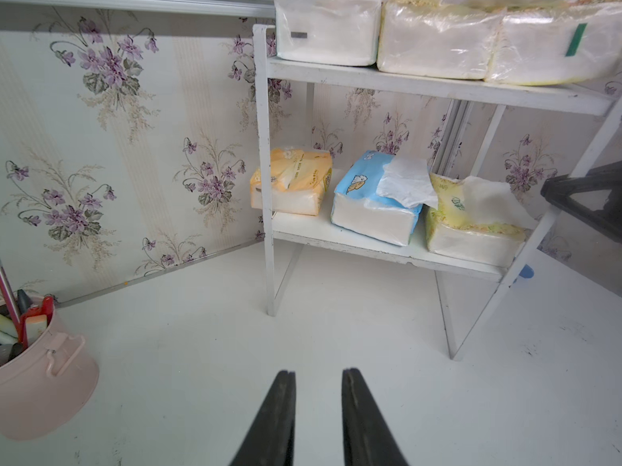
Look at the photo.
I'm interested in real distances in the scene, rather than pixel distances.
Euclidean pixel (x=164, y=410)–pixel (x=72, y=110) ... 370 mm.
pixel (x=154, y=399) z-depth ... 343 mm.
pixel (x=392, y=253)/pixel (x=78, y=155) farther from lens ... Pixel (x=78, y=155).
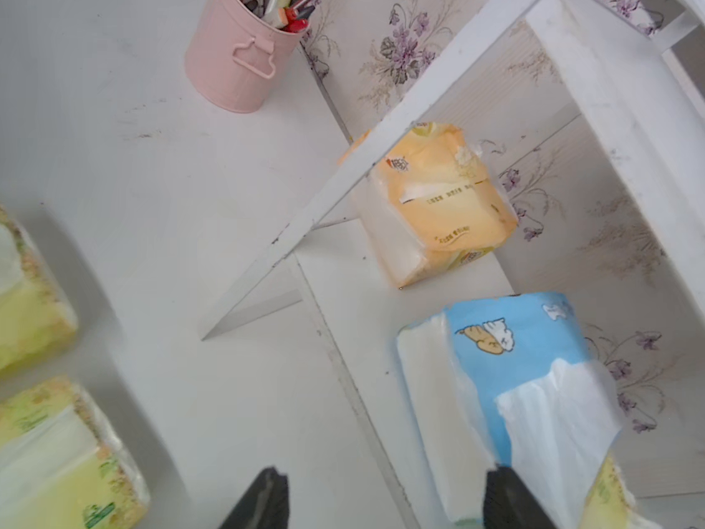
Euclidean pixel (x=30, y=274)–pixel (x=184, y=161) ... 183 mm.
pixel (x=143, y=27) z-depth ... 455 mm.
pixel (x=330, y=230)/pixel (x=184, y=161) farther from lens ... Pixel (x=184, y=161).
